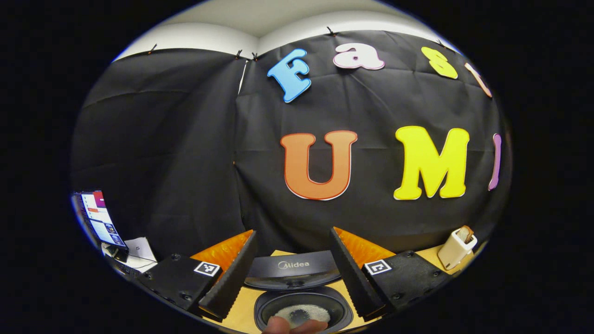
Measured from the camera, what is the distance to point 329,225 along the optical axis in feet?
1.78

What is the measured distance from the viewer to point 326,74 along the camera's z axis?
50.0 cm

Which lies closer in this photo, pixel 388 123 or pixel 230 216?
pixel 388 123

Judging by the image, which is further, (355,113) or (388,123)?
(355,113)

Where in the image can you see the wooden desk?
(242, 315)

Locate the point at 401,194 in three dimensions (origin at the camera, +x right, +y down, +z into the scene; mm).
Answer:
(372, 103, 413)

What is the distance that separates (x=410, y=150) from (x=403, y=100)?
0.654ft

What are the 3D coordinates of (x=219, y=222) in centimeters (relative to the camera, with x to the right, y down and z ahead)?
(-40.7, 32.9, 66.5)

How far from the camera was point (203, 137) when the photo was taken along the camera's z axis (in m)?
0.59

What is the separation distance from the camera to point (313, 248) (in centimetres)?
59.0

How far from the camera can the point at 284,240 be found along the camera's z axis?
66.3 cm

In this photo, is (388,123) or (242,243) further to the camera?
(388,123)

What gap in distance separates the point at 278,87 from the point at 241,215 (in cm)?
80.9

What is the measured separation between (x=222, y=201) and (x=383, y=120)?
2.717 ft

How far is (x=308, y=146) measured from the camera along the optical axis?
1.934 ft

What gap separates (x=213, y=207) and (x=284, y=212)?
0.37m

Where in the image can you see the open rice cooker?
[299, 306]

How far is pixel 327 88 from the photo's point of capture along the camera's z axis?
1.692ft

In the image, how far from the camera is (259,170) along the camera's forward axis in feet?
2.23
